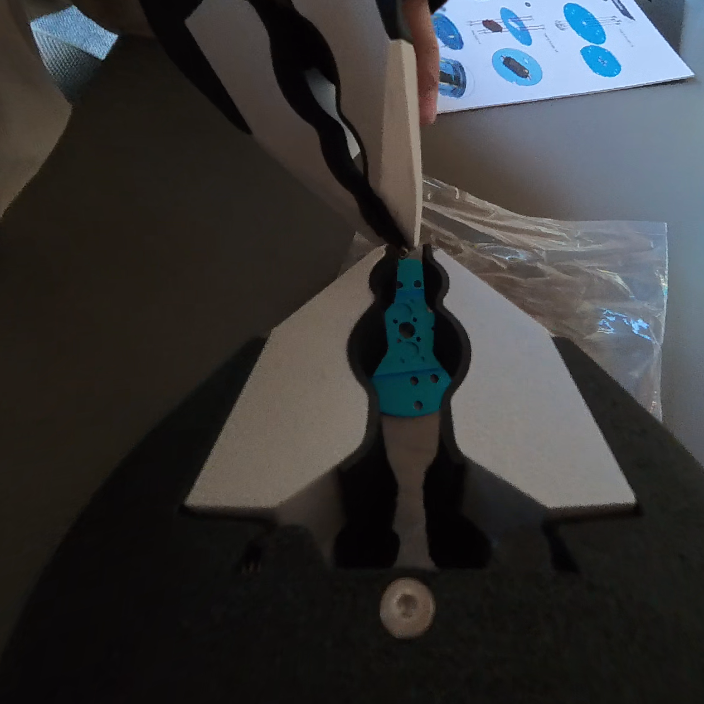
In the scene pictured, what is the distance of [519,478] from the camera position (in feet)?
0.219

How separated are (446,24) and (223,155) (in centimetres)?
20.5

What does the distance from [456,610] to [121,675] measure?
0.112 ft

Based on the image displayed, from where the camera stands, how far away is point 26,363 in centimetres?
20.3

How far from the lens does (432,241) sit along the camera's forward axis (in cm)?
23.8

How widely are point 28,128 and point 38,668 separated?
24.4 cm

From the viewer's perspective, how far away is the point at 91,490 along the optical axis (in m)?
0.190

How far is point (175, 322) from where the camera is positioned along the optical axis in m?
0.213

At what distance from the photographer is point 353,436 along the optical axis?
3.02 inches

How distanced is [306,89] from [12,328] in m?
0.156

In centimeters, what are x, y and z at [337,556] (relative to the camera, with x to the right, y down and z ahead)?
(-0.3, 7.8, 18.8)

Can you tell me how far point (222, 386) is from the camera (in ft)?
0.293

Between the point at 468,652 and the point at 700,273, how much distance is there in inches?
11.83

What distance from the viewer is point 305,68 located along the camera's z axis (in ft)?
0.507

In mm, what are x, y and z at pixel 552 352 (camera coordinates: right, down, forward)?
(41, 0, 87)

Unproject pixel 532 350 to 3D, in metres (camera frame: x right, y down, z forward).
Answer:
(0.037, 0.000, 0.088)

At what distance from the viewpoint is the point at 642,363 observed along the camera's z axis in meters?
0.218
